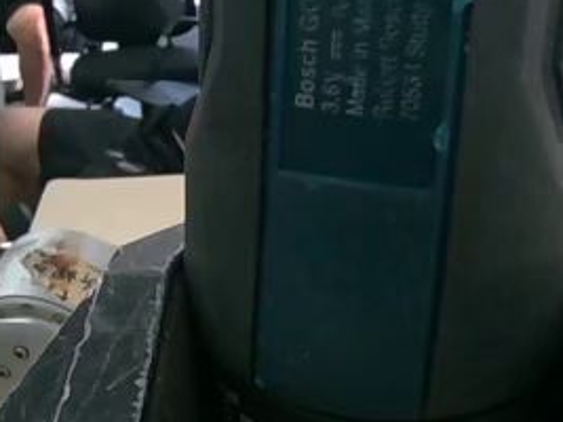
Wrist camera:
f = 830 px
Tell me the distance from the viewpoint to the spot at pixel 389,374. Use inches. The depth of the spot at pixel 389,374 is 2.8 inches.
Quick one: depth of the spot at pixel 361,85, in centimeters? Seen from the camera, the spot at pixel 361,85 lies at a depth of 6.2 centimeters.
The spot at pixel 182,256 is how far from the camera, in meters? The spot at pixel 182,256 is at a depth of 0.083 meters.
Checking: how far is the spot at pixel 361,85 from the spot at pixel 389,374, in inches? The real-world distance between the spot at pixel 361,85 and the spot at pixel 389,374 is approximately 1.0 inches.
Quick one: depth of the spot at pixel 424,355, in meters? In this image, the depth of the spot at pixel 424,355 is roughly 0.070 meters.
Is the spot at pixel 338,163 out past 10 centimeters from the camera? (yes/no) no
